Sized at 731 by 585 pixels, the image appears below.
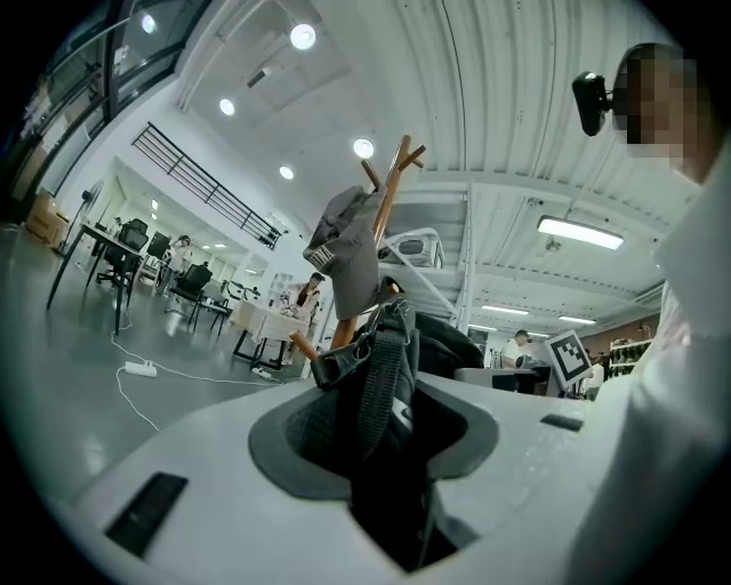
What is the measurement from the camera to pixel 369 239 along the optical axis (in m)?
0.267

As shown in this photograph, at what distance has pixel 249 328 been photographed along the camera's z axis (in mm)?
1465

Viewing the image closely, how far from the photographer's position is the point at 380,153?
2668 millimetres

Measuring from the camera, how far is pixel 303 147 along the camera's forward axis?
2.791 meters

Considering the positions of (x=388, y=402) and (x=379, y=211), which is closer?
(x=388, y=402)

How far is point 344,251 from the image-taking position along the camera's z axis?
0.259 meters

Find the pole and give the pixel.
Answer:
[383, 206]

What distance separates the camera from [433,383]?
0.273ft

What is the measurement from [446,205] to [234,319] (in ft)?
6.903

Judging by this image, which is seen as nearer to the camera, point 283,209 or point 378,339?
point 378,339

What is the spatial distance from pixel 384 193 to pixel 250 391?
154.6 centimetres

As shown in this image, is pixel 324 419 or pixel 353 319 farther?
pixel 353 319

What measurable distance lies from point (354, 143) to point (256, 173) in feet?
8.107

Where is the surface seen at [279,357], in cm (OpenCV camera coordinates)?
(-96.4, 75.7, 173.7)

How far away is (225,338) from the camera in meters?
1.821

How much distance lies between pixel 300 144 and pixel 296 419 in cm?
417.6

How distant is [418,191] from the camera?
0.808 metres

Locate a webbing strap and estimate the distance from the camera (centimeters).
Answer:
(383, 377), 7.8 centimeters

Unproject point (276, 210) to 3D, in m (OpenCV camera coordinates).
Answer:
(-2.289, -2.034, 3.949)
